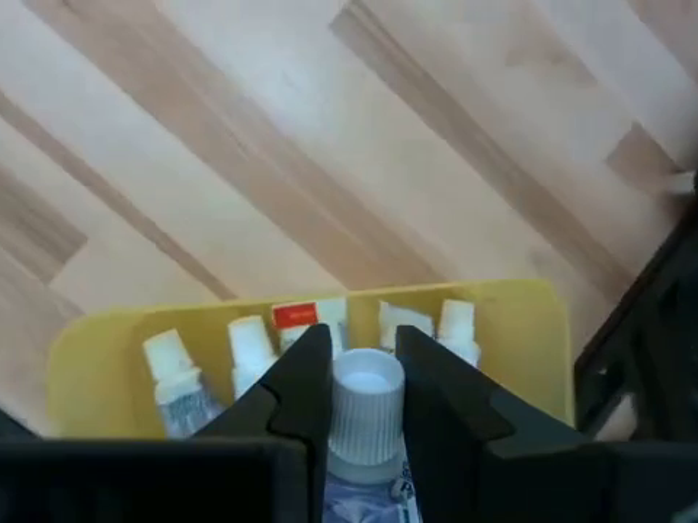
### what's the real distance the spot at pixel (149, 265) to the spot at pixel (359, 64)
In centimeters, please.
14.4 cm or so.

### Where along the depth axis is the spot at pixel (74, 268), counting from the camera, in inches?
It's about 8.1 in away.

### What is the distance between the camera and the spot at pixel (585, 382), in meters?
The spot at pixel (585, 382) sits about 0.250 m away.

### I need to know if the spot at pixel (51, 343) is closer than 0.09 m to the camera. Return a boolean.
False

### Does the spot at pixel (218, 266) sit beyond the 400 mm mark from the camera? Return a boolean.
False

